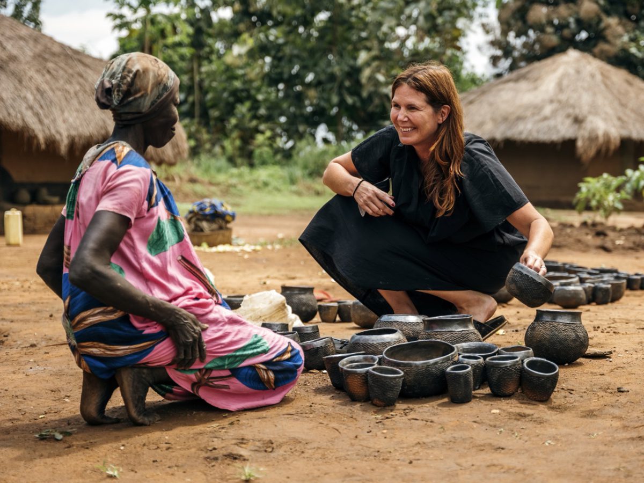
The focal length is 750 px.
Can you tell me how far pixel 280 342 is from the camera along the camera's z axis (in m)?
2.78

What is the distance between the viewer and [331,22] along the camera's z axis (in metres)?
19.1

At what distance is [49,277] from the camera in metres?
2.69

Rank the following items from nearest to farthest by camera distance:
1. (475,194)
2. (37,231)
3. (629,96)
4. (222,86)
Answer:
1. (475,194)
2. (37,231)
3. (629,96)
4. (222,86)

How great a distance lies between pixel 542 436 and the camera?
7.69 ft

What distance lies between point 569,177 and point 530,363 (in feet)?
42.6

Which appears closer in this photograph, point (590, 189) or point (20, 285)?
point (20, 285)

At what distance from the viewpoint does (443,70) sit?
3492 millimetres

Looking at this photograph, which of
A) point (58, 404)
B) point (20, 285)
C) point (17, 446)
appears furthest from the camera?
point (20, 285)

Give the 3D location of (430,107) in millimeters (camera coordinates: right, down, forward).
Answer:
(504, -624, 3475)

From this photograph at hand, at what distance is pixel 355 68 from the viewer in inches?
759

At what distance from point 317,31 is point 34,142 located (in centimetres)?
1101

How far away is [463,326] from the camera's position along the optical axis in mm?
3168

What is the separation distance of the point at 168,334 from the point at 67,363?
135 centimetres

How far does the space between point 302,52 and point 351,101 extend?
180 centimetres

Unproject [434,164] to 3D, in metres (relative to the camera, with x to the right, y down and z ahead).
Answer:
(0.54, -0.37, 3.60)

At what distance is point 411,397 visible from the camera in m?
2.82

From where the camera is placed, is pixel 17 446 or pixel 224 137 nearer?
pixel 17 446

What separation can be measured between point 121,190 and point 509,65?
19.4 metres

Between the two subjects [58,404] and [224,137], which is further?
[224,137]

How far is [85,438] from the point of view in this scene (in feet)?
8.07

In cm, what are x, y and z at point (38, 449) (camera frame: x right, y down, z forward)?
(-90, 66, 237)

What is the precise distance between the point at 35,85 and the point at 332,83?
1021 centimetres
